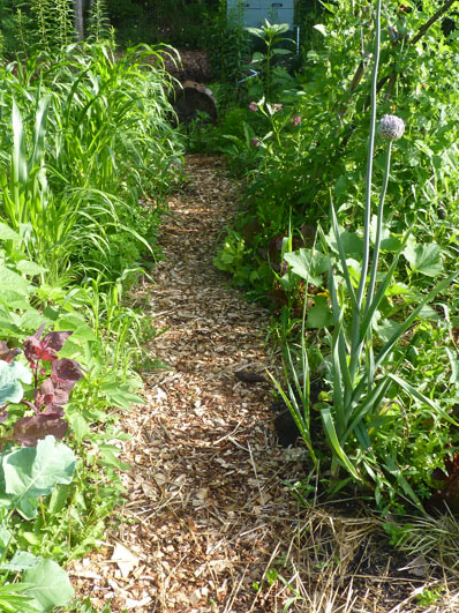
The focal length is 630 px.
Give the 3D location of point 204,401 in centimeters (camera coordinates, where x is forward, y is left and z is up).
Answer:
(217, 9, -32)

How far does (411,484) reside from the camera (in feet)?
5.78

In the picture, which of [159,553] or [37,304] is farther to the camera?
[37,304]

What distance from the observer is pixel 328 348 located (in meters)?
2.32

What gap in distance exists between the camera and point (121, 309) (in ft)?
7.85

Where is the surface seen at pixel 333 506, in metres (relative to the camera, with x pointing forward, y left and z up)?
(1.73, -0.28, -0.54)

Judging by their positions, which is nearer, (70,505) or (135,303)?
(70,505)

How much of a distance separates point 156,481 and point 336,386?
0.60 meters

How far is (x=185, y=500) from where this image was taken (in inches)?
70.1

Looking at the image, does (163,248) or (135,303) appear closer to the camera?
(135,303)

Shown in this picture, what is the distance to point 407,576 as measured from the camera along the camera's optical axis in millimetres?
1572

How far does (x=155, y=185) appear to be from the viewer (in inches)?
151

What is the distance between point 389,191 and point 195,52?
5.88m

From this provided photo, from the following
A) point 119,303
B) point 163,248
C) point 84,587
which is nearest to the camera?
point 84,587

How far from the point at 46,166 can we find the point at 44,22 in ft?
7.58

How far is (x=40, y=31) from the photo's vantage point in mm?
4187

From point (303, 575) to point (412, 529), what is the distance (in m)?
0.30

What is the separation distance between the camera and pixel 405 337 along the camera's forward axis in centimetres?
227

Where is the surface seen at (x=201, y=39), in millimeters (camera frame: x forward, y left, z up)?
(8613, 389, 3618)

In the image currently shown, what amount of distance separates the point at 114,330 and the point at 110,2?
12020 millimetres

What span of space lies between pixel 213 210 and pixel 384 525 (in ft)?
8.15

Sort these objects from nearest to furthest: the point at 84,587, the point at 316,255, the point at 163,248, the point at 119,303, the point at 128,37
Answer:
the point at 84,587, the point at 316,255, the point at 119,303, the point at 163,248, the point at 128,37

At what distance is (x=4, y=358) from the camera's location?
1.41 m
